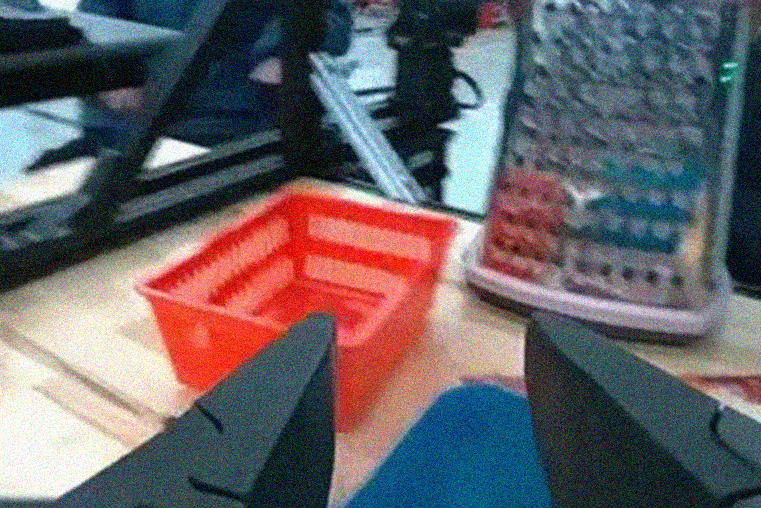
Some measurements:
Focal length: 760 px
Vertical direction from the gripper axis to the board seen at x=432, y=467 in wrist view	down
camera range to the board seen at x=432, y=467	25.2 cm
